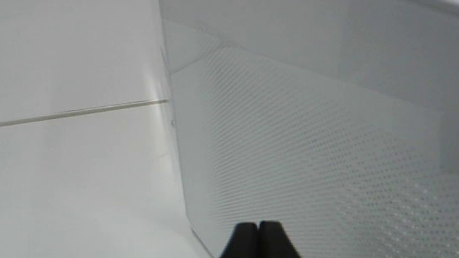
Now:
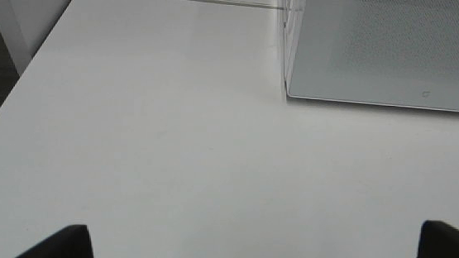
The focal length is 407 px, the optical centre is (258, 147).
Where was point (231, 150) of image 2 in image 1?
out of view
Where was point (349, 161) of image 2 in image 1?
out of view
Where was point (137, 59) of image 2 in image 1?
out of view
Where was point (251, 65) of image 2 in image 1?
[139, 197]
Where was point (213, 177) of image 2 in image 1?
out of view
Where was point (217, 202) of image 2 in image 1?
out of view
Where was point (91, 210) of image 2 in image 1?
out of view
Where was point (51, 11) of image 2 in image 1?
out of view
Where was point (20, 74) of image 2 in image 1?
out of view
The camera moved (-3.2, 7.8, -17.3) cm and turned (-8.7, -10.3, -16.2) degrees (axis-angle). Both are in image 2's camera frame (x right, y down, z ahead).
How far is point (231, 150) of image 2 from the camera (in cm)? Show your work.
Match in image 1: out of view, so can't triangulate
Depth ≈ 45.8 cm
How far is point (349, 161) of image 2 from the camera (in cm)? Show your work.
Match in image 1: out of view, so can't triangulate
Depth ≈ 45.3 cm
